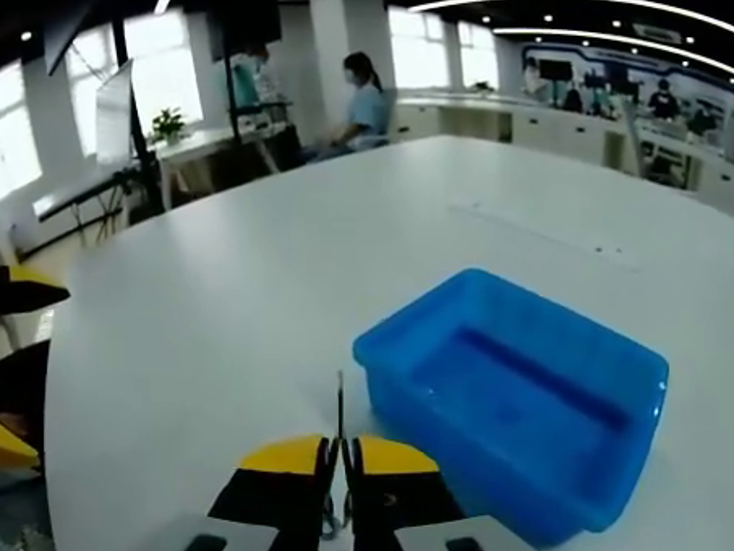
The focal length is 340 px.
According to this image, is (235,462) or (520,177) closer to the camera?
(235,462)

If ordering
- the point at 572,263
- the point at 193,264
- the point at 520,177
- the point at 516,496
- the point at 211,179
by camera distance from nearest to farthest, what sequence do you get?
the point at 516,496
the point at 572,263
the point at 193,264
the point at 520,177
the point at 211,179

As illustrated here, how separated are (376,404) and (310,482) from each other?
0.468 feet

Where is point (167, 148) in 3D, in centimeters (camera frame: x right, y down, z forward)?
(-142.0, -92.1, 203.9)

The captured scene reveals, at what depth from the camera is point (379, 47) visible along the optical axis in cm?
332.9

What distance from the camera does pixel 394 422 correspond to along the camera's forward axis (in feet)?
0.66

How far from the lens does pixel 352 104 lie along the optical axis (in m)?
2.08

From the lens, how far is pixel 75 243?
8.695ft

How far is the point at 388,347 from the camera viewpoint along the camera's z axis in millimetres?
209

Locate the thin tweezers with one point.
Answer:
(341, 409)

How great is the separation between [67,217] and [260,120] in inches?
114.93

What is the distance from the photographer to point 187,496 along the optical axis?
15.4cm

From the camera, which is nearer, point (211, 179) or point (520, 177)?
point (520, 177)

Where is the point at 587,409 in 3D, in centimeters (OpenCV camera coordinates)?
(15.2, 9.0, 18.5)

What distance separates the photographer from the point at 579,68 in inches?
143.98

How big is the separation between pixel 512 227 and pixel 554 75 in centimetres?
513.1

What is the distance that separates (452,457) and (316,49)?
14.479 ft

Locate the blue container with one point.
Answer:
(511, 399)

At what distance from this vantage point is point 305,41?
360.7 centimetres
